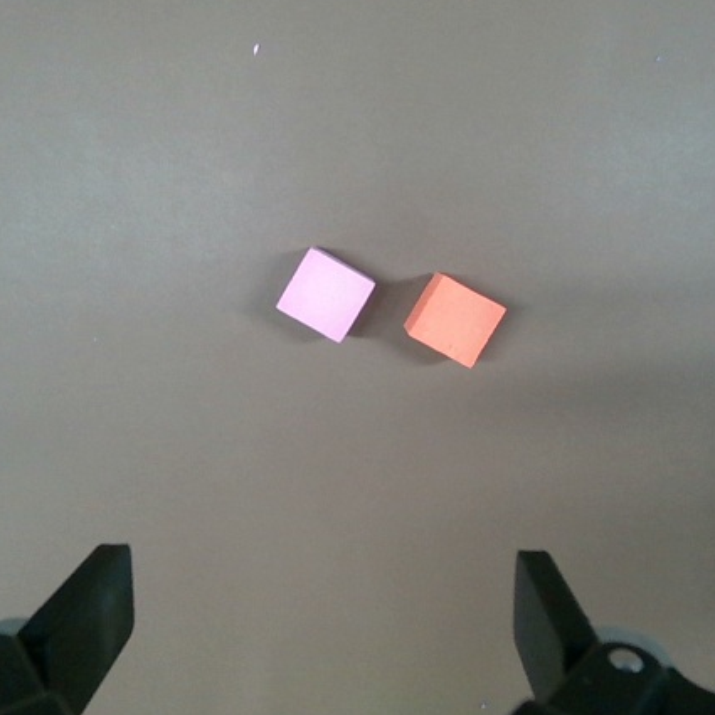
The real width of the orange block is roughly 7 centimetres.
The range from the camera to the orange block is 56 centimetres.
